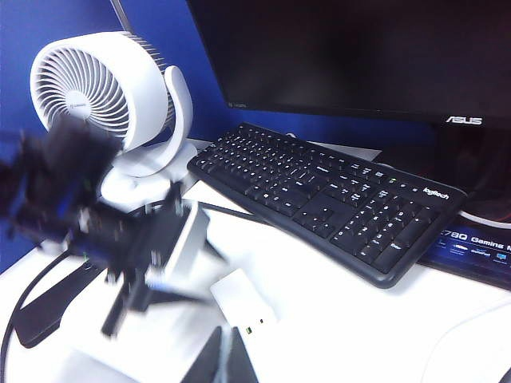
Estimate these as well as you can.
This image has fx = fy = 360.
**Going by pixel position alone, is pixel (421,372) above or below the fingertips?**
Below.

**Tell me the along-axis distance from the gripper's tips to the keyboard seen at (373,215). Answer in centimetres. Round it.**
29 cm.

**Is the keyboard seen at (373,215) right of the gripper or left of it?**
Right.

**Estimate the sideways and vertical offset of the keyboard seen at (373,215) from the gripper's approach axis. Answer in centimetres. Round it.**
14 cm right / 17 cm down.

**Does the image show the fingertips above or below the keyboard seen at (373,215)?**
Below.

